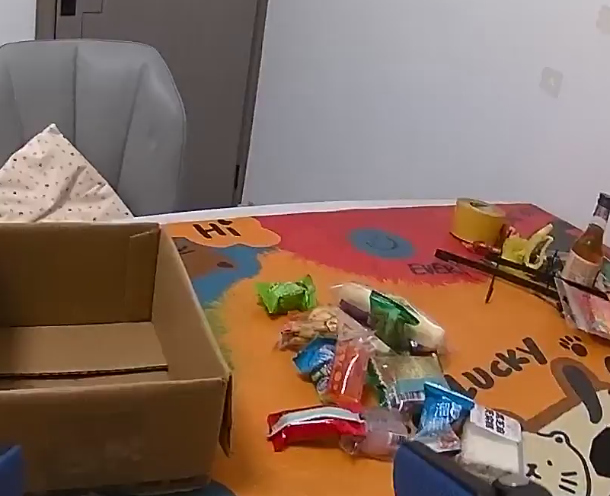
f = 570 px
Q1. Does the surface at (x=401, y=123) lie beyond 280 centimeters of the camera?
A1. no

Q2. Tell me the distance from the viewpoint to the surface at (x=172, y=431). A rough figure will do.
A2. 30 centimeters

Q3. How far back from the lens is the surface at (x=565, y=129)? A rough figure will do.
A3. 110 centimeters

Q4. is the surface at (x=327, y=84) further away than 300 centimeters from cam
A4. no

